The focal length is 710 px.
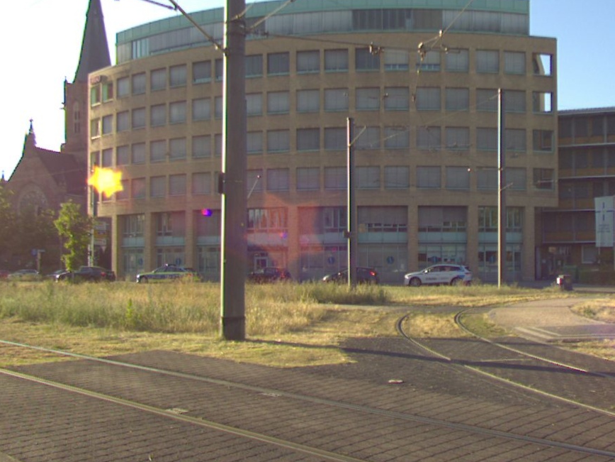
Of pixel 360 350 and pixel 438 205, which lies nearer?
pixel 360 350

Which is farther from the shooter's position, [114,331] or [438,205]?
[438,205]

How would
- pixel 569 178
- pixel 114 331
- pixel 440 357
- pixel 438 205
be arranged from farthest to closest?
pixel 569 178
pixel 438 205
pixel 114 331
pixel 440 357

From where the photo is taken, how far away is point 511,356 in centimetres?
1111

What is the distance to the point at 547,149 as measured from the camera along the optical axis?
229 ft

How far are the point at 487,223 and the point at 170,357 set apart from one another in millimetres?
61626

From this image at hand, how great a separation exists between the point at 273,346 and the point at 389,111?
53.8m

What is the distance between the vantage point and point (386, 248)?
6408 cm

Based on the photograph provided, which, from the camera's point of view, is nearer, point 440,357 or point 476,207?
point 440,357

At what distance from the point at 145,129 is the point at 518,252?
38.7 metres

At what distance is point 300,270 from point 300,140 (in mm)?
11596

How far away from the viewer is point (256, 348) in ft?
40.8

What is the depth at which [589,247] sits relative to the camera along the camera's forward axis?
223 feet

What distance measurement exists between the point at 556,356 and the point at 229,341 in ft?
18.7

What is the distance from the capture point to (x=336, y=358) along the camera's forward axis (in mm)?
10952

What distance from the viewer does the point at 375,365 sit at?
1009cm

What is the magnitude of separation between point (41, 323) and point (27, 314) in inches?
30.4

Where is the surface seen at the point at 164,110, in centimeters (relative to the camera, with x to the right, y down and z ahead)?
(-1416, -1162, 7206)

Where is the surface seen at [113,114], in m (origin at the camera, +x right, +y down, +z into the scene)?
(-20.40, -11.92, 76.85)

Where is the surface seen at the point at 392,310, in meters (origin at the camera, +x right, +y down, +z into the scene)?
(2.98, 2.68, 24.41)

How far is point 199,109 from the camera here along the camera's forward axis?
69.8 m

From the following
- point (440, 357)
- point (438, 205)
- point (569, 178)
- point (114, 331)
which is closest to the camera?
point (440, 357)

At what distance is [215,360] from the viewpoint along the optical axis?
11062 mm
